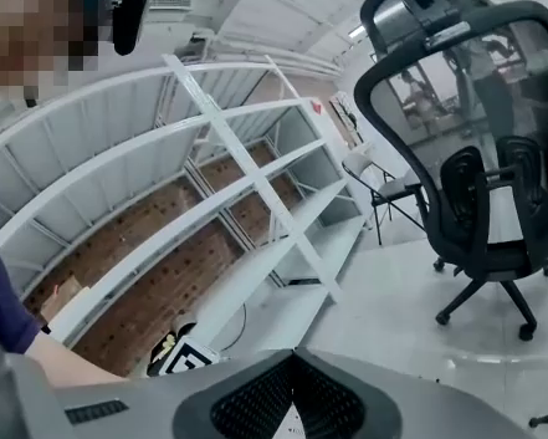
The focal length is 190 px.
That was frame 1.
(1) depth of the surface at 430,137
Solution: 37.8 cm
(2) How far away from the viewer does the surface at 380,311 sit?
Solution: 87.1 cm
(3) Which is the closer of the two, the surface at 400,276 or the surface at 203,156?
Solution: the surface at 400,276
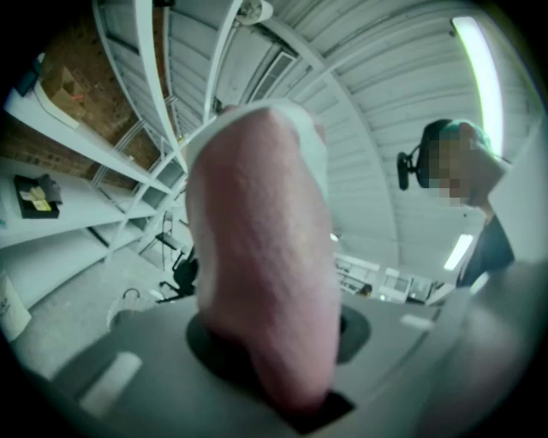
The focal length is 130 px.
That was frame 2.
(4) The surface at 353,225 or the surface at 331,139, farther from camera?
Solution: the surface at 353,225
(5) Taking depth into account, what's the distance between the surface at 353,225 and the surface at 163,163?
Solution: 371.7 cm
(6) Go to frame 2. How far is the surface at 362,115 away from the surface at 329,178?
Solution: 131.2 cm
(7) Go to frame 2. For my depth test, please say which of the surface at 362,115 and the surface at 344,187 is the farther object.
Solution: the surface at 344,187
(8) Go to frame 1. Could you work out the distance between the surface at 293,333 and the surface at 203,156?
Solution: 146.8 cm
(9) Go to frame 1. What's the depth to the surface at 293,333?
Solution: 93.1 cm
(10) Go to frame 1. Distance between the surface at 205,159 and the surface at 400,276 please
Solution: 172.3 cm
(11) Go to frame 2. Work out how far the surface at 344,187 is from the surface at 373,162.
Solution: 92.0 cm
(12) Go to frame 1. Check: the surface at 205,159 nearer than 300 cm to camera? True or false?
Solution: true
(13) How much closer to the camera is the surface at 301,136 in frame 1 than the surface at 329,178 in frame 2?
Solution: 38.9 cm
